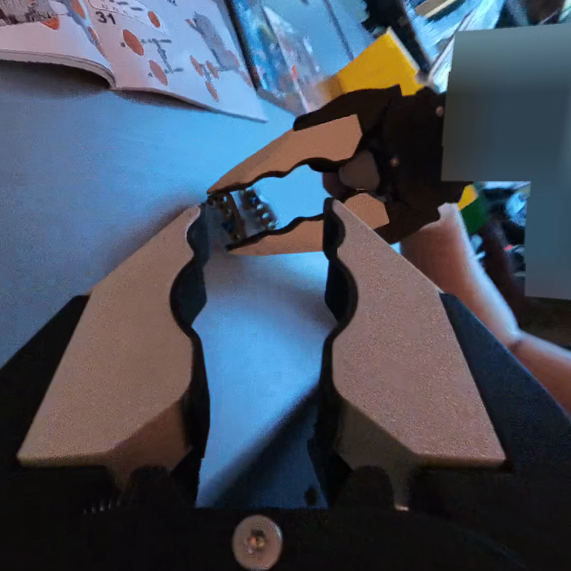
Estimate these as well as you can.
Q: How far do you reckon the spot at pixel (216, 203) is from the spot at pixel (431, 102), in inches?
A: Approximately 5.7 in
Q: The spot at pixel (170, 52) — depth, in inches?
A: Approximately 11.0 in
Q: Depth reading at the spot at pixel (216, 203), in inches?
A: Approximately 10.0 in
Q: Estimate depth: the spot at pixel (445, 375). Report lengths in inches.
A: Approximately 3.1 in
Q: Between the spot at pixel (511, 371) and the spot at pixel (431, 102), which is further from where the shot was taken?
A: The spot at pixel (431, 102)
